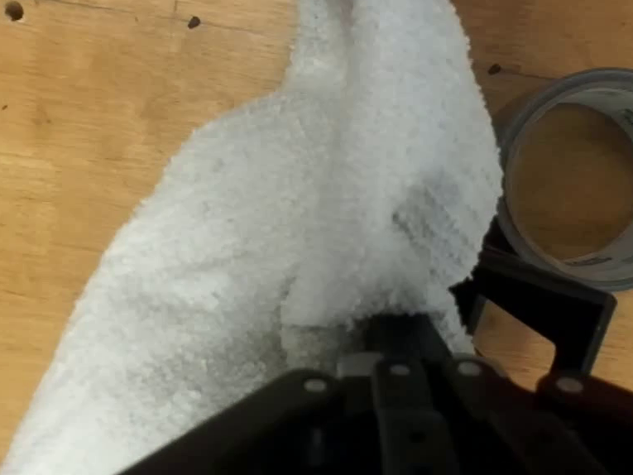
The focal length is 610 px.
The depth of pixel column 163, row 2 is 0.30 m.
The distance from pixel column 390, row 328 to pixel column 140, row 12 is 0.22 m.
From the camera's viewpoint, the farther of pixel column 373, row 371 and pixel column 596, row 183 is pixel column 596, row 183.
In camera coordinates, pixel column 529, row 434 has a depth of 0.10 m.
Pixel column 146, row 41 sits 0.30 m from the camera.
